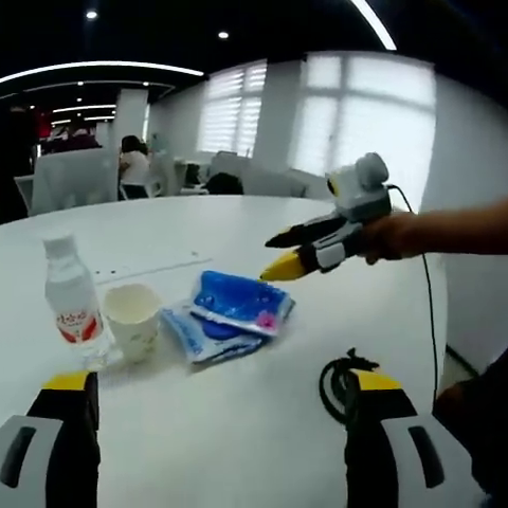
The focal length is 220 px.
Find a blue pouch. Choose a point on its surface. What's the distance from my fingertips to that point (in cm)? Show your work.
Where the fingertips would meet: pixel (232, 350), depth ~ 12.4 cm
Blue pouch: pixel (251, 306), depth ~ 34.3 cm
Ahead = object depth - fingertip depth = 34.3 - 12.4 = 21.9 cm
Right of the fingertips ~ 2.5 cm
Down from the fingertips ~ 1.6 cm
Total distance = sqrt(ahead**2 + right**2 + down**2) = sqrt(21.9**2 + 2.5**2 + 1.6**2) = 22.1 cm
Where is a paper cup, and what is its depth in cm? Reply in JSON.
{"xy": [130, 306], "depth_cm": 23.6}
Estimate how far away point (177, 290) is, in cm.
38.0
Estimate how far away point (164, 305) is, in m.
0.344
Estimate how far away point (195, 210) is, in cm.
73.3
